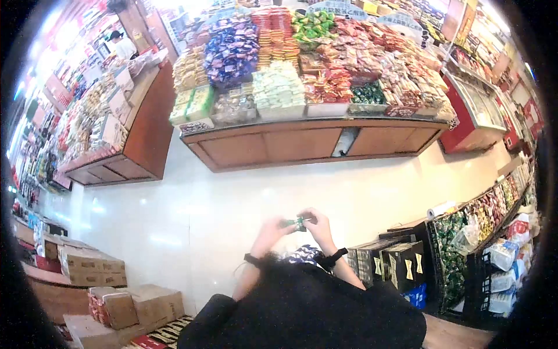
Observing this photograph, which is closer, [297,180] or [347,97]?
[347,97]

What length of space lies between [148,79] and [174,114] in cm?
116.1

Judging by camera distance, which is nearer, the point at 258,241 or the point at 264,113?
the point at 258,241

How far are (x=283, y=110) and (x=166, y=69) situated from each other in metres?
1.808

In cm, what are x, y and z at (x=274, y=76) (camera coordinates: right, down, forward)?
(-1.5, -53.0, 90.4)

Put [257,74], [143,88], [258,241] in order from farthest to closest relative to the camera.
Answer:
[143,88] → [257,74] → [258,241]

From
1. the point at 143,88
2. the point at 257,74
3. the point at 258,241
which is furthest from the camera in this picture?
the point at 143,88

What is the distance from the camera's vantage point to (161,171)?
5.865ft

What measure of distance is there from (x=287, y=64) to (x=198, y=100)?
24.01 inches

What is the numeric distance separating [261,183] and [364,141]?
3.549 feet

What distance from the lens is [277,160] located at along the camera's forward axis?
149.3 cm

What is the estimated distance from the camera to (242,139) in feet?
4.235

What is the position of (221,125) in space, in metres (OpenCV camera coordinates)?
(-0.378, -0.307, 1.131)

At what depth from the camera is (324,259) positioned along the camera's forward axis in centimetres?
47.3

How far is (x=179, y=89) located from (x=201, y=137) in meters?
0.410

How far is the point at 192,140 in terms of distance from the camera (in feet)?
4.103

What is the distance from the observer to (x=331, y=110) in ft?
3.523

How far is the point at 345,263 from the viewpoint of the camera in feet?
1.388

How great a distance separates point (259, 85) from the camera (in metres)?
0.945

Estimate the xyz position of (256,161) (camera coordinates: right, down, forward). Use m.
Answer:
(-0.172, -0.079, 1.448)

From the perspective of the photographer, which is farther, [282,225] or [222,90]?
[222,90]

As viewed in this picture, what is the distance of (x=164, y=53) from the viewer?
164.3 centimetres

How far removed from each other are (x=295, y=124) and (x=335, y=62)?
1.707ft
